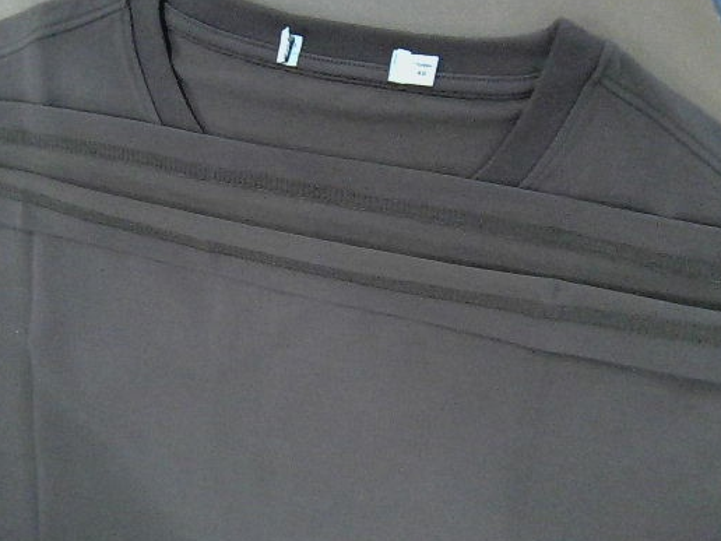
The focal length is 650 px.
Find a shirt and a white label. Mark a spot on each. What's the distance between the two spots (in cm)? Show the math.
Shirt: pixel (261, 334), depth ≈ 32.5 cm
White label: pixel (410, 69), depth ≈ 27.3 cm
Gap across the image ≈ 13.5 cm
Depth gap = 32.5 − 27.3 = 5.2 cm
Distance = √(gap across the image² + depth gap²) = √(13.5² + 5.2²) = 14.5 cm
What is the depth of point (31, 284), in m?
0.353
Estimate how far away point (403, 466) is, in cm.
32.4
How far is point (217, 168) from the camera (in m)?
0.307
